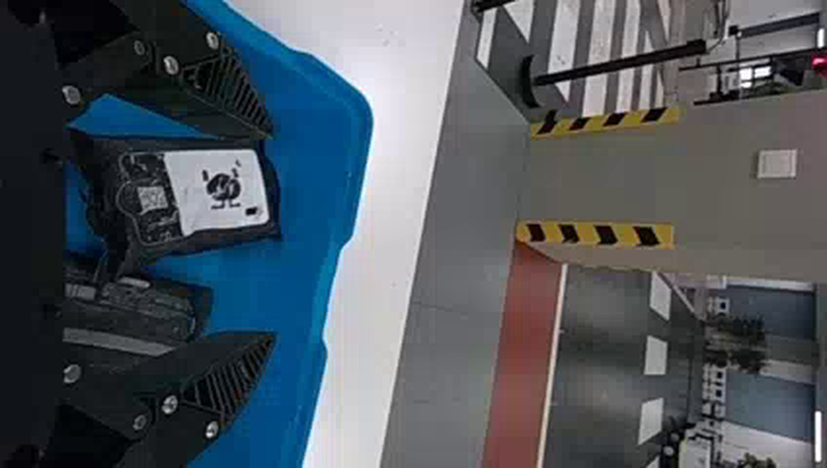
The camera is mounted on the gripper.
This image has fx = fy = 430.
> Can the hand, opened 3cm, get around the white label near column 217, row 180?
No
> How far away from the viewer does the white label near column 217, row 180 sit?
About 27.6cm
